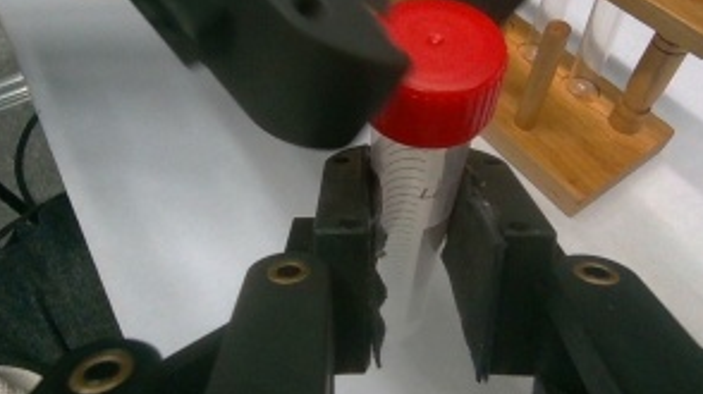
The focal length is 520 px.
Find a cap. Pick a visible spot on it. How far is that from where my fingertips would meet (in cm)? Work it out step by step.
Where the fingertips would meet: at (401, 194), depth ≈ 11.2 cm
Cap: at (455, 84), depth ≈ 5.9 cm
Ahead = object depth − fingertip depth = 5.9 − 11.2 = -5.3 cm
Right of the fingertips ≈ 0.2 cm
Down from the fingertips ≈ -1.6 cm
Distance = √(ahead² + right² + down²) = √((-5.3)² + 0.2² + (-1.6)²) = 5.5 cm
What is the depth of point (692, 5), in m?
0.184
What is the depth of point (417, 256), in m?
0.093
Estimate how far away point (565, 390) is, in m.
0.069
